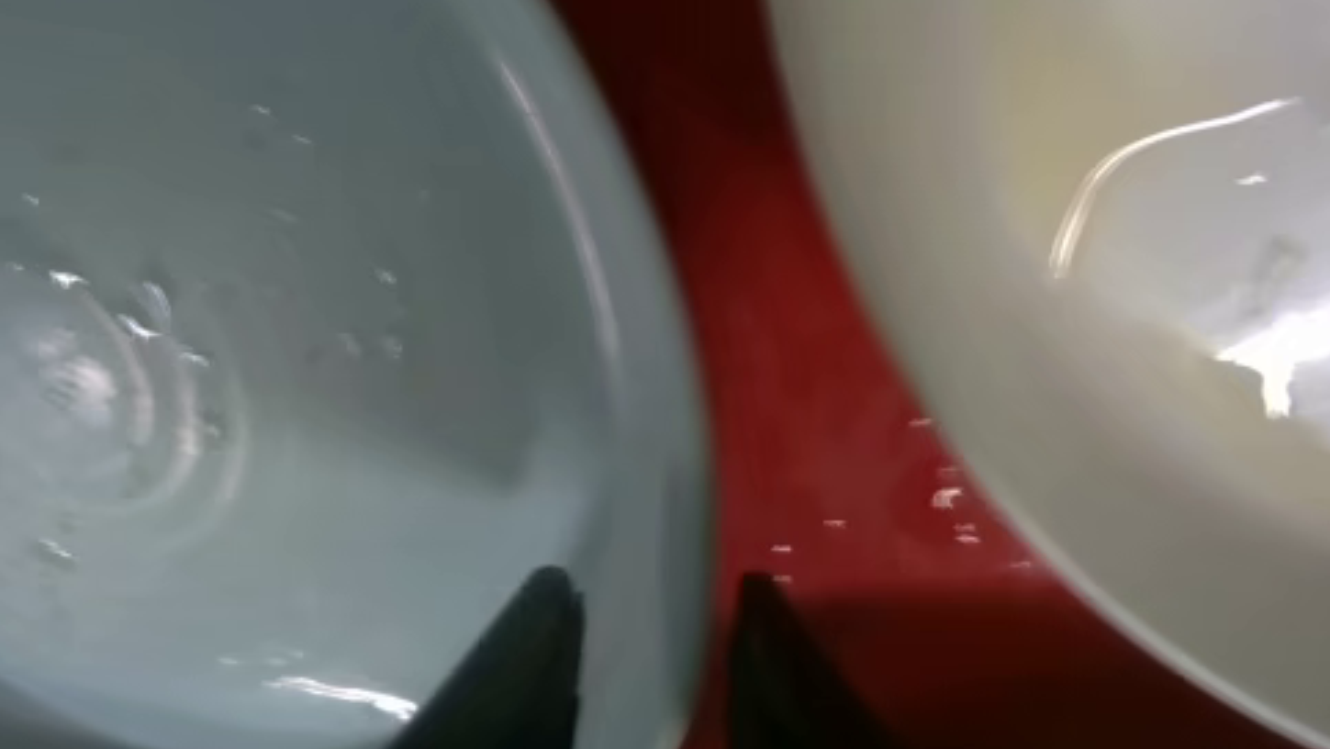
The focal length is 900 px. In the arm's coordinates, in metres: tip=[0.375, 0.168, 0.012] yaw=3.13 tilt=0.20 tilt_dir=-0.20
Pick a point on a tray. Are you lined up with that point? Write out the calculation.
Tray: at (794, 345)
Spot straight below the gripper: (672, 523)
Gap right in the image: about 0.013 m
Gap up in the image: about 0.024 m
Image right, in the arm's axes = (cos(yaw), sin(yaw)) = (cos(3.13), sin(3.13)) = (-1.000, 0.012)
Image up, in the arm's axes = (-sin(yaw), cos(yaw)) = (-0.012, -1.000)
Move = gap right * image right + gap up * image up = 0.013 * (-1.000, 0.012) + 0.024 * (-0.012, -1.000) = (-0.013, -0.024) m
Target = tip + move = (0.375, 0.168) + (-0.013, -0.024) = (0.362, 0.144) m
Length of the move = sqrt((-0.013)^2 + (-0.024)^2) = 0.027 m
Lined up (within 0.02 m)? 0.027 >= 0.02, so no
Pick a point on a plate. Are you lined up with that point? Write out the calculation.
Plate: at (136, 290)
Spot straight below the gripper: (672, 523)
Gap right in the image: about -0.070 m
Gap up in the image: about 0.023 m
Image right, in the arm's axes = (cos(yaw), sin(yaw)) = (cos(3.13), sin(3.13)) = (-1.000, 0.012)
Image up, in the arm's axes = (-sin(yaw), cos(yaw)) = (-0.012, -1.000)
Move = gap right * image right + gap up * image up = -0.070 * (-1.000, 0.012) + 0.023 * (-0.012, -1.000) = (0.070, -0.024) m
Target = tip + move = (0.375, 0.168) + (0.070, -0.024) = (0.445, 0.144) m
Length of the move = sqrt(0.070^2 + (-0.024)^2) = 0.074 m
Lined up (within 0.02 m)? 0.074 >= 0.02, so no
